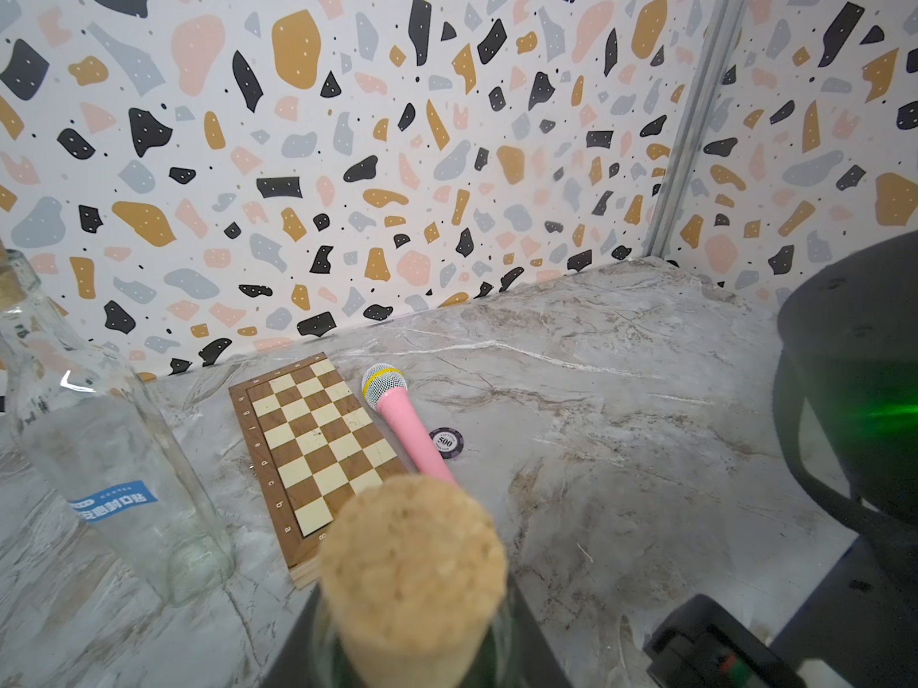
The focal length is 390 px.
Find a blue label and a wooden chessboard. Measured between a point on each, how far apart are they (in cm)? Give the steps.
Blue label: pixel (101, 505), depth ≈ 22.4 cm
Wooden chessboard: pixel (319, 450), depth ≈ 37.6 cm
Gap in the image plane ≈ 8.8 cm
Depth gap = 37.6 − 22.4 = 15.2 cm
Distance = √(gap in the image plane² + depth gap²) = √(8.8² + 15.2²) = 17.6 cm
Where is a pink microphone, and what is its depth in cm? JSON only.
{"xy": [385, 383], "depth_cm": 42.1}
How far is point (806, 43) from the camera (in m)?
0.511
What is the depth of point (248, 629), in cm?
29.1
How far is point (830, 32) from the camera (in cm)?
48.9
